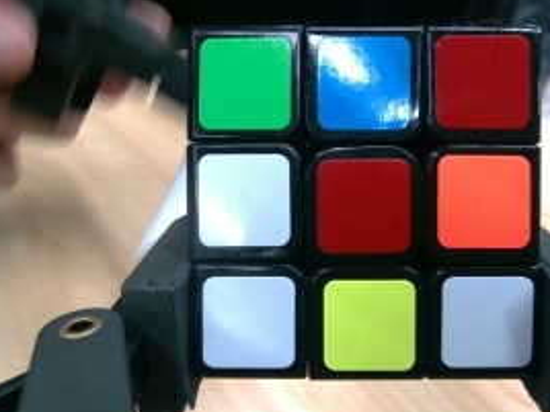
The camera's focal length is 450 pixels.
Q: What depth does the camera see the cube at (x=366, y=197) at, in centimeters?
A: 7.5 cm
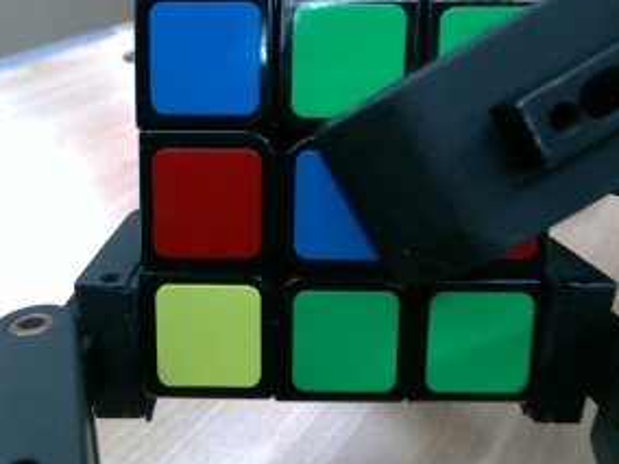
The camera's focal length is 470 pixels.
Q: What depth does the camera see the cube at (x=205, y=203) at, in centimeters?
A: 7.2 cm
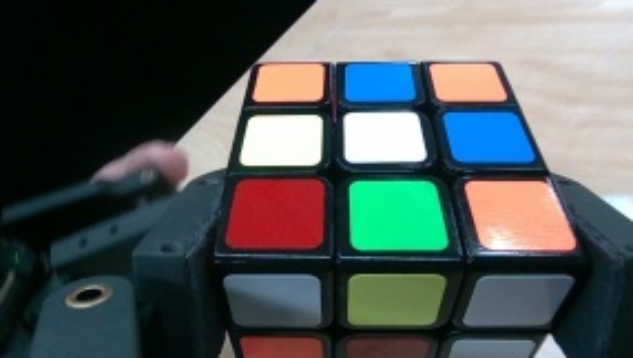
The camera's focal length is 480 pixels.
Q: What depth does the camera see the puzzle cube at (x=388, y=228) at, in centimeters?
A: 7.4 cm
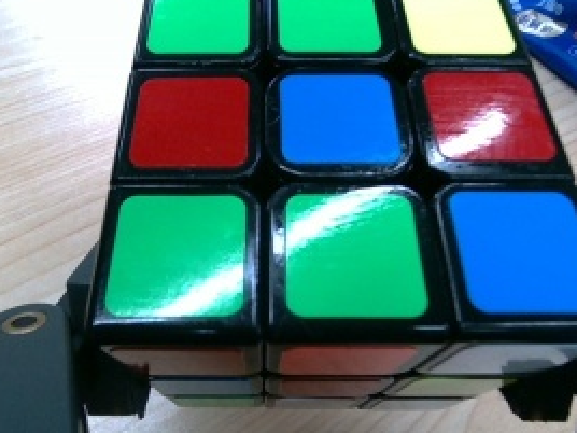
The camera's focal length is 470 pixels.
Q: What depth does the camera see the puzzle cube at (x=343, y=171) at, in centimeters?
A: 7.1 cm
